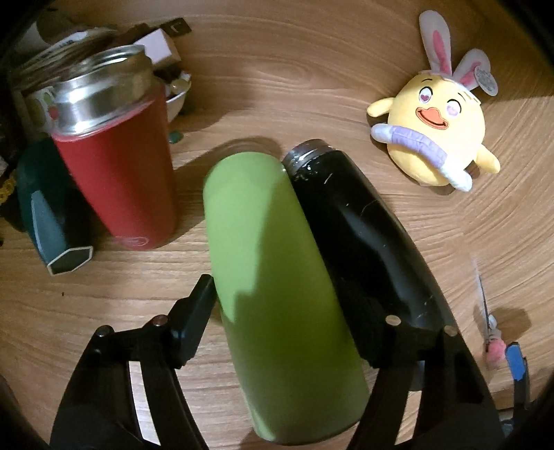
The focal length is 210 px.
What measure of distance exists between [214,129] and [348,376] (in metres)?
0.257

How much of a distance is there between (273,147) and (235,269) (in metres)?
0.174

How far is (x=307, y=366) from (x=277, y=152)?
0.689 ft

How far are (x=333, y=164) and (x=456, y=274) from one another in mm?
244

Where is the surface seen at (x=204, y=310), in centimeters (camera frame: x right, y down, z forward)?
(-3.5, 4.2, 9.3)

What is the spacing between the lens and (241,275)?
0.308 feet

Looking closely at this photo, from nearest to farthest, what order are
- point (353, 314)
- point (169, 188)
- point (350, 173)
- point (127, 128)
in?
point (127, 128), point (353, 314), point (169, 188), point (350, 173)

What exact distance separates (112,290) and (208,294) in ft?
0.286

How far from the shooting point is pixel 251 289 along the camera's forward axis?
0.089m

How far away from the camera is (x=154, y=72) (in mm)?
138

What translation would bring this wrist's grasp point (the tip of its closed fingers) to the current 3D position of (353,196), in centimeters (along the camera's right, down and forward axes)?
(5.0, -5.3, 0.1)

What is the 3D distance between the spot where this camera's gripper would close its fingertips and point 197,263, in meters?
0.060

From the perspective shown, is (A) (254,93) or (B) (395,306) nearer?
(B) (395,306)

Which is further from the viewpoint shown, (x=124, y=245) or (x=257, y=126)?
(x=257, y=126)

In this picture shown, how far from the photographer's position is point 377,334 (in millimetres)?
67

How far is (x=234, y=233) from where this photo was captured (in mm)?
103

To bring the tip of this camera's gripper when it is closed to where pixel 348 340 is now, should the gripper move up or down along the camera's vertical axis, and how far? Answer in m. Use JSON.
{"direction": "down", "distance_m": 0.019}

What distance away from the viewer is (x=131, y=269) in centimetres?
12.7

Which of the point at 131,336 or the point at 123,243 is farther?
the point at 123,243

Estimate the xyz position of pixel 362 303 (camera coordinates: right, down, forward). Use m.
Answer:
(0.038, 0.035, 0.084)

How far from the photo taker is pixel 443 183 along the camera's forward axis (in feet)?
0.738

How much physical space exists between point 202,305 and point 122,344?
43 millimetres

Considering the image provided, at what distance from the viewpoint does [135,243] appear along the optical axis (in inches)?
4.70

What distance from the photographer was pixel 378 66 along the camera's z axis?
230 mm

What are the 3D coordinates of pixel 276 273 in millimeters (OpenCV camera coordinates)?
(0, 22, 91)

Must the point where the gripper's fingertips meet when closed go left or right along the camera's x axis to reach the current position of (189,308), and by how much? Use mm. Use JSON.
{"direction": "left", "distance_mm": 38}

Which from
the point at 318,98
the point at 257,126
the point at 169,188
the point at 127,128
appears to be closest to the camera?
the point at 127,128
